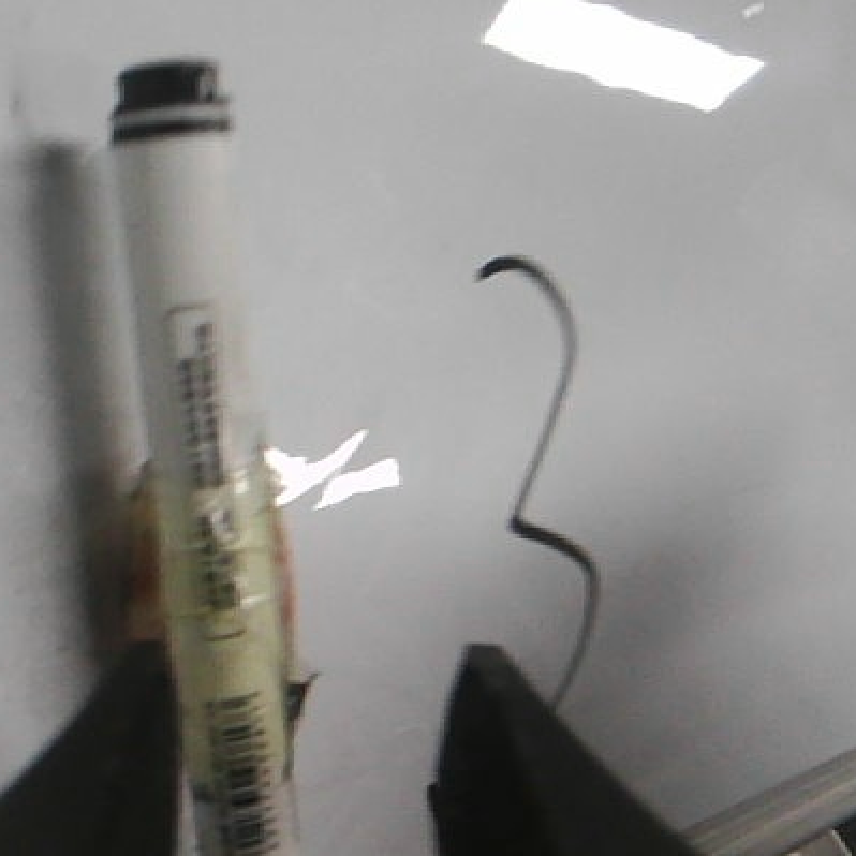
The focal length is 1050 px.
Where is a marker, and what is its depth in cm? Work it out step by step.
Position in the image: (194, 421)
Endpoints: (158, 524), (280, 509)
Size in pixels = √((280 − 158)² + (524 − 509)²) = 123 px
Real size ≈ 1.8 cm
Depth = focal length × real size / size in pixels = 1050 × 1.8 / 123 = 15.4 cm
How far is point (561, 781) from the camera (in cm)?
8.6
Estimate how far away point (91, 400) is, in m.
0.154
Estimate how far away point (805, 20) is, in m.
0.270
